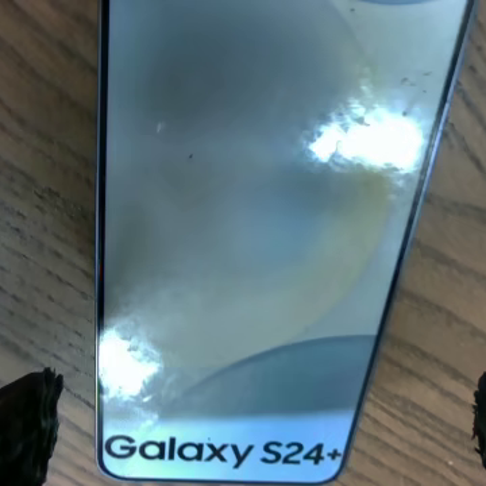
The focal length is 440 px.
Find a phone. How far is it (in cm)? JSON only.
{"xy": [274, 99], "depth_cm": 9.3}
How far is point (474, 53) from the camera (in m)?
0.105
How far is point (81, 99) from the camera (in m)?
0.099
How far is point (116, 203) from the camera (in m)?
0.099
